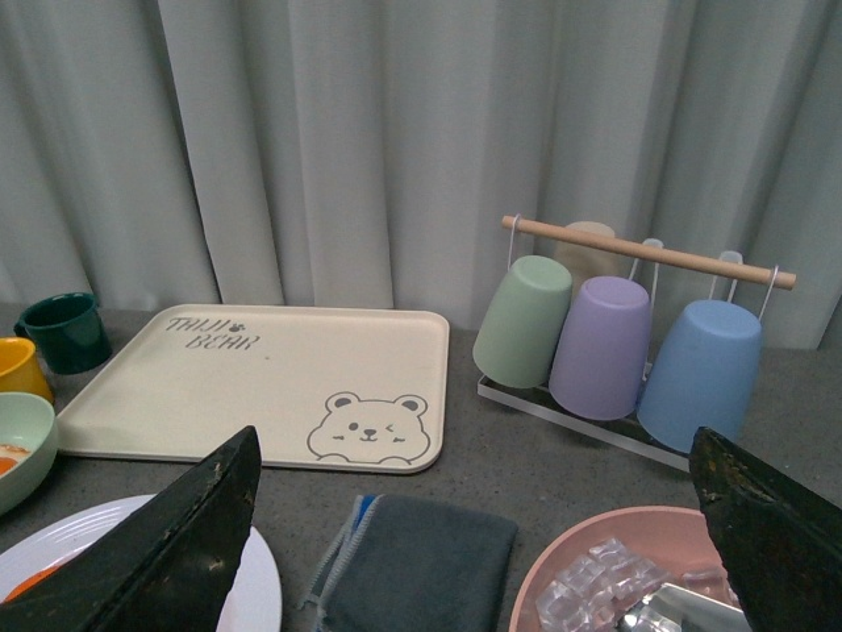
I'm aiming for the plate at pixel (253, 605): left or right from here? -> left
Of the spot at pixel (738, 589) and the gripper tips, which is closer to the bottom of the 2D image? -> the spot at pixel (738, 589)
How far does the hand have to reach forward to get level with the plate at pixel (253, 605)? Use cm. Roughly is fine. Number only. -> 13
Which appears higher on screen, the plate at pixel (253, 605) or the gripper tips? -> the gripper tips
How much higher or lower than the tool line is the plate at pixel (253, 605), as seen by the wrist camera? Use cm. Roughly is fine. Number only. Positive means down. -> 27
